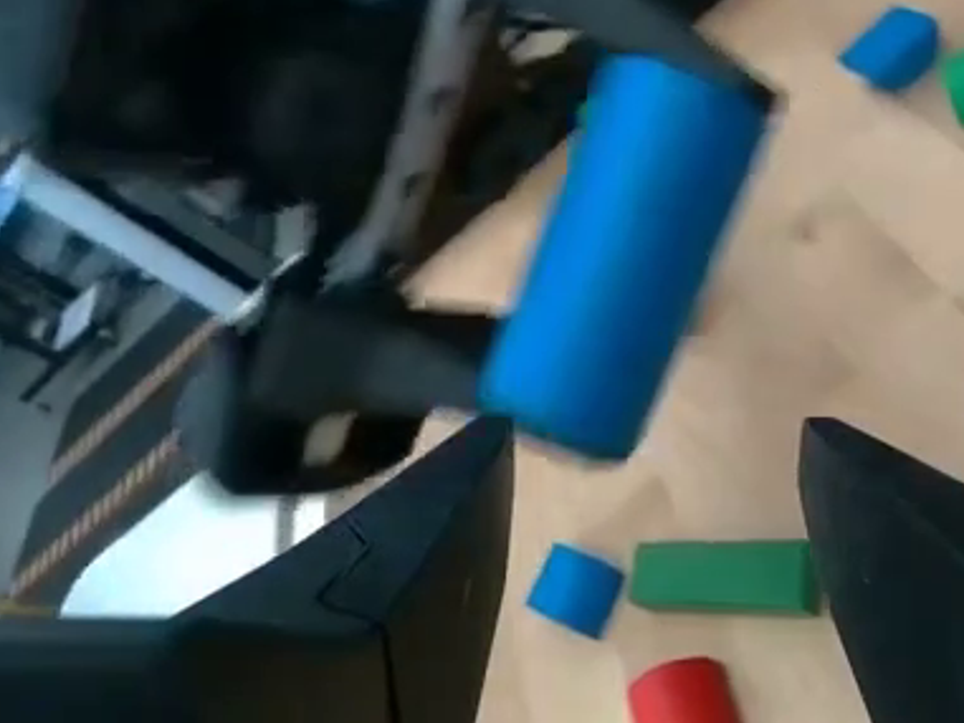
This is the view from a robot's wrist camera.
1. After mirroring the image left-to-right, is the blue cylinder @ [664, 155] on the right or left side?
left
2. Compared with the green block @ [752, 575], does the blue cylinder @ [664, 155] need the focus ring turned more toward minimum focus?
yes
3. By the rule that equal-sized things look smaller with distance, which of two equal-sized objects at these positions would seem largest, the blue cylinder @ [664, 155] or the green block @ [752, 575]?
the blue cylinder
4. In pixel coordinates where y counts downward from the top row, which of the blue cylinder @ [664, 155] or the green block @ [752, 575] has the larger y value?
the green block
